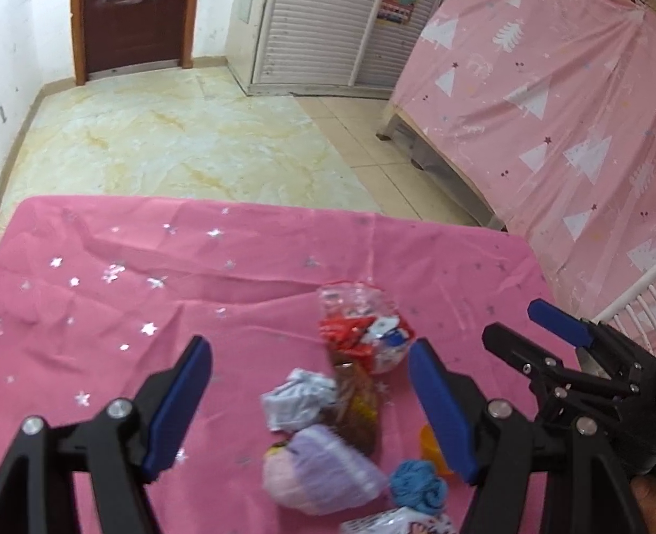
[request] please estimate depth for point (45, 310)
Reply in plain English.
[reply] Roughly 16.9 cm from the viewpoint.
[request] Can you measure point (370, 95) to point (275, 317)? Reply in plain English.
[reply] Approximately 251.3 cm.
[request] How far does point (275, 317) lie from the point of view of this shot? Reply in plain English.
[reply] Roughly 22.5 cm from the viewpoint.
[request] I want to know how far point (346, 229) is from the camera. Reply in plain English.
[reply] Roughly 29.2 cm.
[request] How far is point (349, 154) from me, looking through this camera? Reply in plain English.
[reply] Roughly 174.4 cm from the viewpoint.
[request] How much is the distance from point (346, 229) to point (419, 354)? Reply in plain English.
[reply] Around 19.5 cm.
